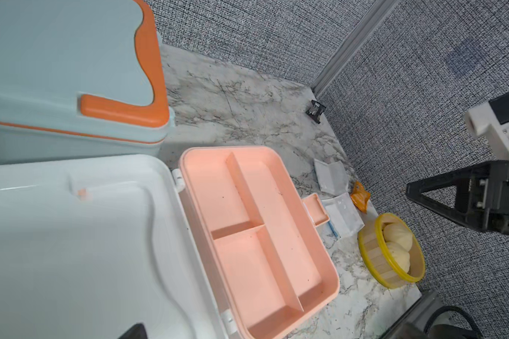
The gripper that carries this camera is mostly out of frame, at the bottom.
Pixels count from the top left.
> Compute the depth of the peach divided tray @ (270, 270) in camera coordinates.
289 millimeters.
> How big is the sideways gap from the hand to the peach divided tray, and which way?
It's 4 millimeters right.
